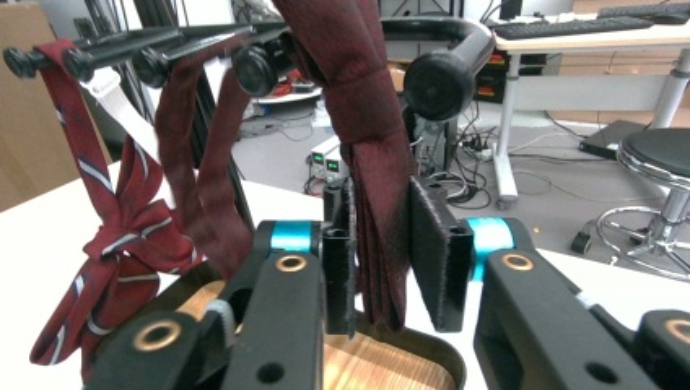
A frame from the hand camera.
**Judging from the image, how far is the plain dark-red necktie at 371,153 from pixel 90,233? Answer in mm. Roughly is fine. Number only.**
399

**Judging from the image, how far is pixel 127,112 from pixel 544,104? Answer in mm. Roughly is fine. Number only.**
1750

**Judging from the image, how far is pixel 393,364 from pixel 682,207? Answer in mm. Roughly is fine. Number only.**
1149

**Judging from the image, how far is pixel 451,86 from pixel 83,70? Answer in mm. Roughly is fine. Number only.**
131

